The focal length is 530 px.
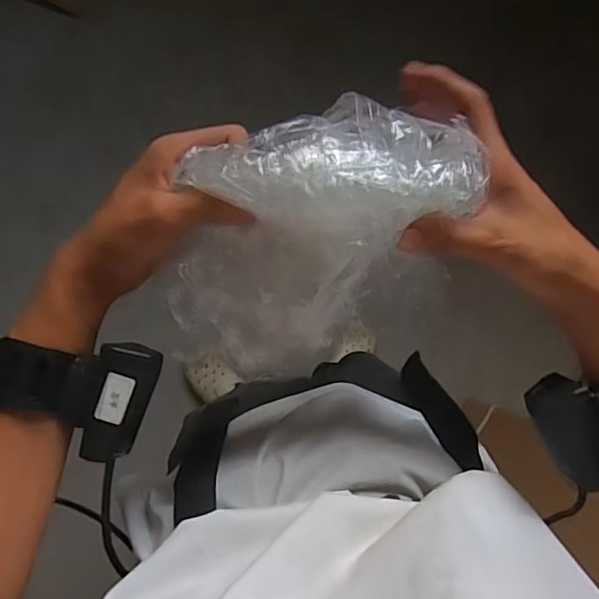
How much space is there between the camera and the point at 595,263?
291 millimetres

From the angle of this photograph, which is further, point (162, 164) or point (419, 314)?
point (419, 314)

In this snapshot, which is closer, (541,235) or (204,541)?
(541,235)

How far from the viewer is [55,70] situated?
1.439 m

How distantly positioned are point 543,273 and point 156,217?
0.213 metres

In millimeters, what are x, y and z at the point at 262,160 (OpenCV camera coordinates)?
(-19, -72, 282)

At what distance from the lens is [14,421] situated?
0.988 ft

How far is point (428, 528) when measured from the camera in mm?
278

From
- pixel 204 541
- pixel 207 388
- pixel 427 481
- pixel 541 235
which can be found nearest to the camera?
pixel 541 235

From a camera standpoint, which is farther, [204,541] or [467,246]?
[204,541]

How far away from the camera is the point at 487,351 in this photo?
143.5cm

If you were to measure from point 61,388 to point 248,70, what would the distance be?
157.7 centimetres

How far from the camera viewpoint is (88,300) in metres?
0.324

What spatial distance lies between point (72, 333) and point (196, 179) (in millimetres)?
118

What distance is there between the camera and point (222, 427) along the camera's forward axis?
18.16 inches

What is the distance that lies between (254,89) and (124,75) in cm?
39.5

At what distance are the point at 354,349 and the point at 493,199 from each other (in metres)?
1.088

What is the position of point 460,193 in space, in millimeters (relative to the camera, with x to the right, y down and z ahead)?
(87, -57, 288)

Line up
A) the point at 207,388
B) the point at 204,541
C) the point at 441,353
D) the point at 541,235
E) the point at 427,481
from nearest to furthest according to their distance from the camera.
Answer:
the point at 541,235 < the point at 204,541 < the point at 427,481 < the point at 207,388 < the point at 441,353

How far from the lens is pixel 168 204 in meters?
0.295

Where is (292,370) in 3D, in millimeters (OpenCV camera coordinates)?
(-16, 176, 1314)

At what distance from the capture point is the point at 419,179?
0.267 meters

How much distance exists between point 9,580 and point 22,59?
4.654 ft
